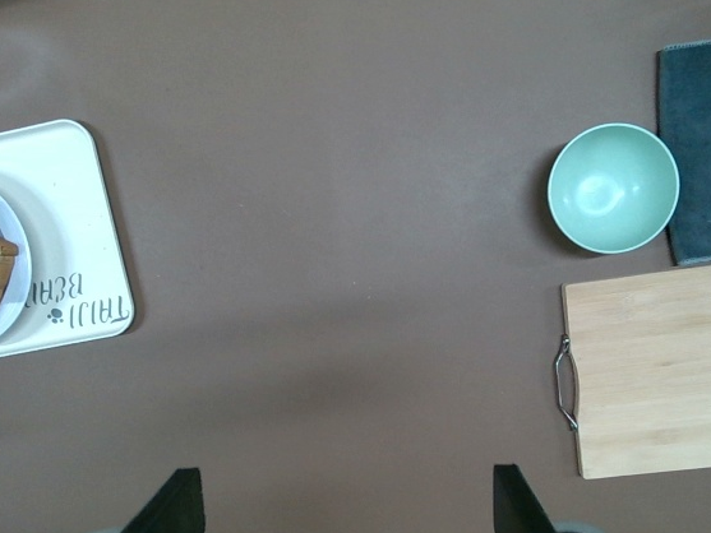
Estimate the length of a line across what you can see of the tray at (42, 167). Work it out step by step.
Real size ≈ 26.7 cm
Opposite edges: (14, 130), (54, 346)
Size in pixels = √((54 - 14)² + (346 - 130)²) = 220 px
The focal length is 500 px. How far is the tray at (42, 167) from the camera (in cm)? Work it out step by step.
Distance from the camera = focal length · real size / size in pixels = 500 · 26.7 / 220 = 60.7 cm
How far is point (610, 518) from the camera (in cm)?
59.8
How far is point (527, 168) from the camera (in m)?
0.565
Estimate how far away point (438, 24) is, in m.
0.554
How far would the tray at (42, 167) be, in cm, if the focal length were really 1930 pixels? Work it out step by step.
Distance from the camera = focal length · real size / size in pixels = 1930 · 26.7 / 220 = 234.2 cm
